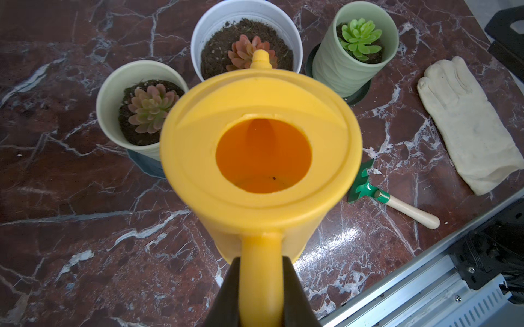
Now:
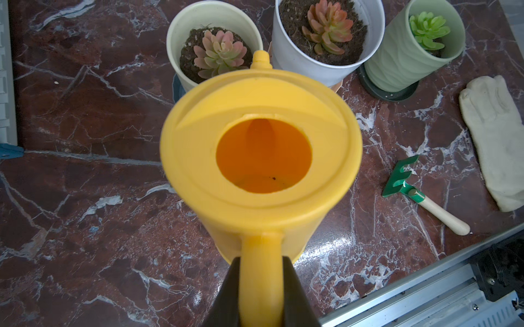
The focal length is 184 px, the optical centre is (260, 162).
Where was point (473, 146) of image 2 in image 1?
[439, 134]
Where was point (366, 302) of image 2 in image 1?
[345, 310]
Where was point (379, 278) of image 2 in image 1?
[355, 285]
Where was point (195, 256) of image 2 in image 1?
[168, 294]
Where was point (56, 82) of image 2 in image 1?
[19, 154]
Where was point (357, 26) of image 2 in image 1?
[283, 51]
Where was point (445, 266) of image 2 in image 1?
[424, 260]
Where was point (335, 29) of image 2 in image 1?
hidden
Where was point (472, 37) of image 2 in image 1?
[425, 22]
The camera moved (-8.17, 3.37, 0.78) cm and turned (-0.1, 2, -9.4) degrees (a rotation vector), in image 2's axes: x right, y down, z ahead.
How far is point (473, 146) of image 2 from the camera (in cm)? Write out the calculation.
Same point in image 1: (439, 134)
Lens distortion: small
With the camera's turn undone = (439, 134) rotated by (0.1, -2, 9.4) degrees = (429, 163)
Shift in x = 429 - 473 = -44 px
Pixels from centre = 429 - 260 = 169 px
Depth = (focal length × move right - pixels from centre × move ahead) / shift = (184 × (-8.17) - 169 × 0.78) / (-44) = (-1503.28 - 131.82) / (-44) = -1635.1 / (-44) = 37.2 cm
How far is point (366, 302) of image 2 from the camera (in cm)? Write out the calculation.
Same point in image 1: (345, 310)
Lens distortion: small, but non-square pixels can throw off triangulation
Depth ≈ 28.7 cm
